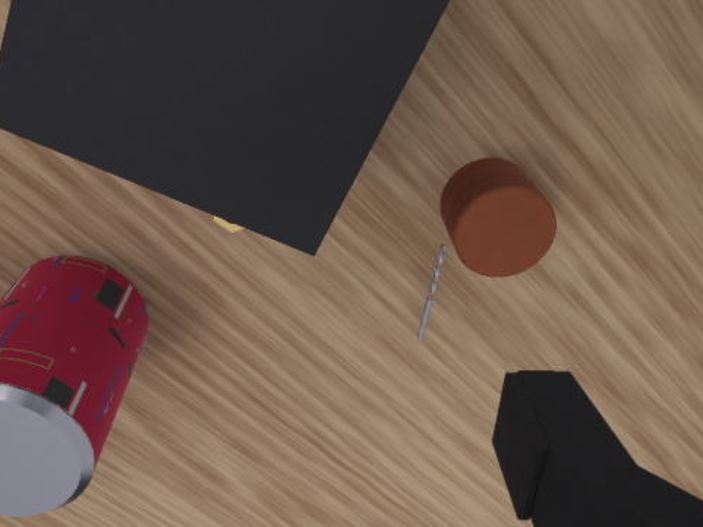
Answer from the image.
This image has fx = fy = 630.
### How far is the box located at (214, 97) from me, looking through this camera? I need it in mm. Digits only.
200

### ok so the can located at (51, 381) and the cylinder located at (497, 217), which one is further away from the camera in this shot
cylinder

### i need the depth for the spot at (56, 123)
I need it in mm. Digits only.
200

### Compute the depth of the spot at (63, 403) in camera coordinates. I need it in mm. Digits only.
246

